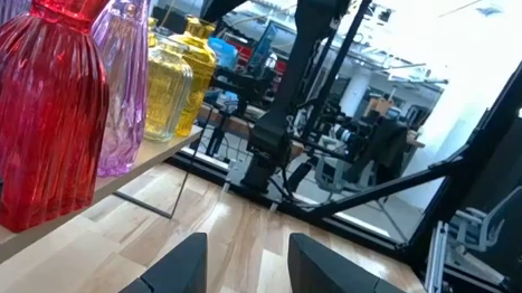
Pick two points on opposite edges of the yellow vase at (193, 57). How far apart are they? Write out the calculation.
True size ~ 10.7 cm
Endpoints: (192, 17), (196, 115)
Size in the image = sqrt((196 - 192)**2 + (115 - 17)**2) = 98 px
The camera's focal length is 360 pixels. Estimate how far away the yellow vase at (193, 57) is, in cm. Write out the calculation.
Distance = focal length * true size / size in the image = 360 * 10.7 / 98 = 39.3 cm
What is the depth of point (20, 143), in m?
0.154
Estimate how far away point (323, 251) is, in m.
0.091
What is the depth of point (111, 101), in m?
0.231
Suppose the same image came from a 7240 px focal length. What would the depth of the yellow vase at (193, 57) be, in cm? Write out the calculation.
Distance = focal length * true size / size in the image = 7240 * 10.7 / 98 = 790.5 cm
